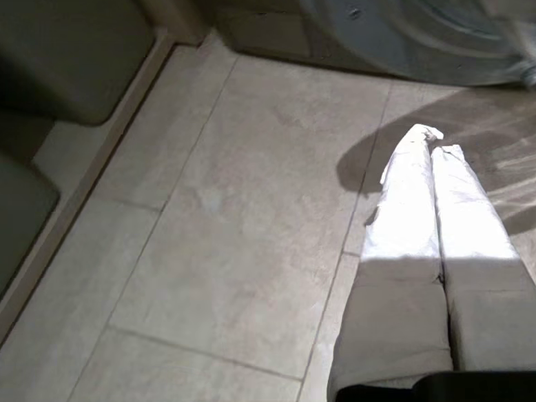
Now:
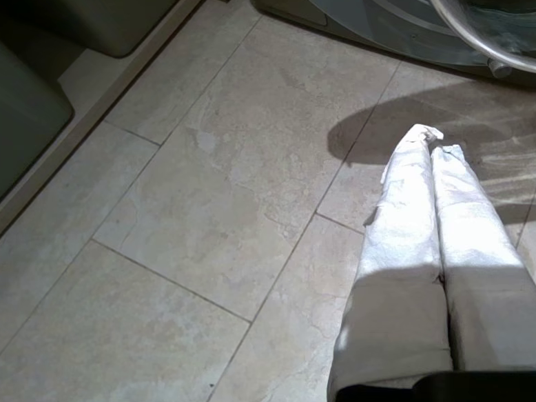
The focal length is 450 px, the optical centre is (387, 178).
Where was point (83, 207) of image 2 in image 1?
[90, 293]
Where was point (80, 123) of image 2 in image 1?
[69, 202]
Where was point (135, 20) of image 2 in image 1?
[108, 83]
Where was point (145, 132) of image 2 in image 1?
[140, 199]
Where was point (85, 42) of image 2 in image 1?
[56, 114]
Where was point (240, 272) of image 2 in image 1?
[278, 329]
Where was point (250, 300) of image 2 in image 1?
[296, 358]
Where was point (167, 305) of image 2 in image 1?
[207, 381]
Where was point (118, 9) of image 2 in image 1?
[90, 75]
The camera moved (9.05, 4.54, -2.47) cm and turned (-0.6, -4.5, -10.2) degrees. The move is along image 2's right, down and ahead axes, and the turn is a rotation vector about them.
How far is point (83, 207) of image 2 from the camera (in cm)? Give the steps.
Same point in image 1: (90, 293)
Lens distortion: small
With the camera's turn undone = (90, 293) rotated by (0.6, 4.5, 10.2) degrees = (125, 234)
Shift in x = 125 - 83 = 42 px
Pixels from centre = 125 - 387 = -262 px
Depth = (focal length * move right - pixels from centre * move ahead) / shift = (450 * 9.05 - (-262) * (-2.47)) / 42 = (4072.5 - 647.14) / 42 = 3425.36 / 42 = 81.6 cm
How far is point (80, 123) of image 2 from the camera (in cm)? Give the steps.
Same point in image 1: (69, 202)
Lens distortion: small
With the camera's turn undone = (69, 202) rotated by (0.6, 4.5, 10.2) degrees = (120, 145)
Shift in x = 120 - 80 = 40 px
Pixels from centre = 120 - 387 = -267 px
Depth = (focal length * move right - pixels from centre * move ahead) / shift = (450 * 9.05 - (-267) * (-2.47)) / 40 = (4072.5 - 659.49) / 40 = 3413.01 / 40 = 85.3 cm
